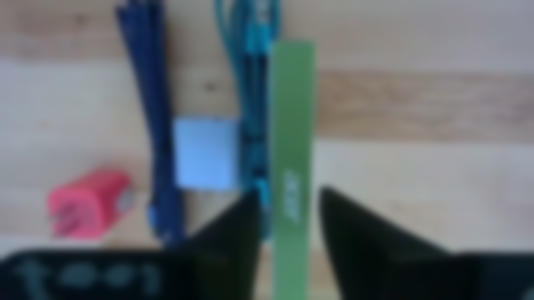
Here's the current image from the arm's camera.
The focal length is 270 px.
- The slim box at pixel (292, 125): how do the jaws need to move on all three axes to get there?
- Left: 0.1 inches; up: 1.2 inches; forward: 0.0 inches.
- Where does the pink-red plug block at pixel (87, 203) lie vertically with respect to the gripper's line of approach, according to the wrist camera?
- Down: 1.2 inches.
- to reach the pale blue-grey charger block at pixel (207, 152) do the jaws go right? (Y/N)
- N.
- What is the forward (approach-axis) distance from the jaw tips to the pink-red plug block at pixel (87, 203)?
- 1.9 inches.
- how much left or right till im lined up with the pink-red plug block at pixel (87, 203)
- Left: 4.8 inches.
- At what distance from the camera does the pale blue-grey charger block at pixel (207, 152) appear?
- 6.5 inches.
